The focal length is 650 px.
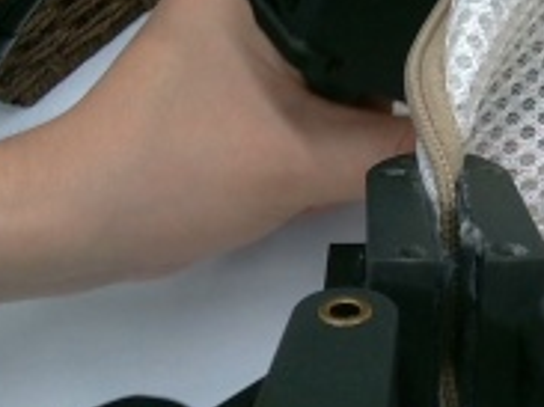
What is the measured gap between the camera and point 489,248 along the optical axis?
77mm

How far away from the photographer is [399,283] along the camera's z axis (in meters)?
0.078

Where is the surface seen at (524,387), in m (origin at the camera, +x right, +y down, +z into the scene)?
(0.031, 0.023, 0.075)

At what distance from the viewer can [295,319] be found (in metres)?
0.072

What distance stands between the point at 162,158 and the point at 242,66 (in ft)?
0.104

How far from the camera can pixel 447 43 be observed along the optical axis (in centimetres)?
11.7

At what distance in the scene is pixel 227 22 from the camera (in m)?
0.169

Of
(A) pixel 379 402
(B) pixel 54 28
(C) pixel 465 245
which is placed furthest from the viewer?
(B) pixel 54 28

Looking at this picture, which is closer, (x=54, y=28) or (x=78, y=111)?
(x=78, y=111)

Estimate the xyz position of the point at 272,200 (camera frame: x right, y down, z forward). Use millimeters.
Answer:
(1, -1, 173)

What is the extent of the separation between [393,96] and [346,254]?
0.059 m

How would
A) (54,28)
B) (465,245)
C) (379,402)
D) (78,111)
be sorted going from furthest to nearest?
(54,28), (78,111), (465,245), (379,402)

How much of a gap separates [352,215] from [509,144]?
0.093 m

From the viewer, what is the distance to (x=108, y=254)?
0.188m

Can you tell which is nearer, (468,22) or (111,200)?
(468,22)

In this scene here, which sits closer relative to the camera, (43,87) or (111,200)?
(111,200)

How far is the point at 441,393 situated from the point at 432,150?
4.0 cm

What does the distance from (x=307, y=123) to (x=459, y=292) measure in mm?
88

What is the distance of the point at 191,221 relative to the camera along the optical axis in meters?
0.180

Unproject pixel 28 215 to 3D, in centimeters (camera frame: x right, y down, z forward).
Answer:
(-6.3, 0.3, 18.7)

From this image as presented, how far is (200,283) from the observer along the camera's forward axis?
247 mm

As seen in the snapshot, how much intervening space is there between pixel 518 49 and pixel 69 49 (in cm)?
25.5

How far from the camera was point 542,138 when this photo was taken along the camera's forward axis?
0.143 metres
